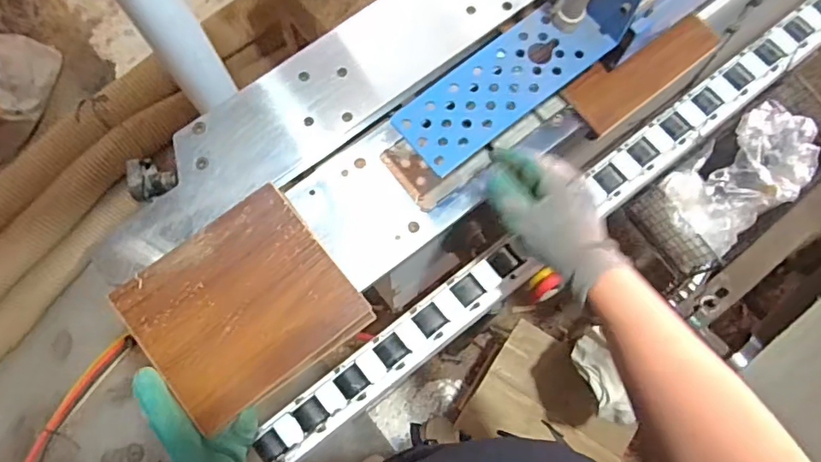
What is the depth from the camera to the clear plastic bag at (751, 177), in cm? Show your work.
Edge pixels: (675, 228), (811, 118)
Physical span across the line of sight ≈ 21.4 cm
Span in pixels = √((811 - 675)² + (228 - 118)²) = 175 px
Focal length ≈ 520 px
Distance = focal length · physical span / span in pixels = 520 · 21.4 / 175 = 63.6 cm
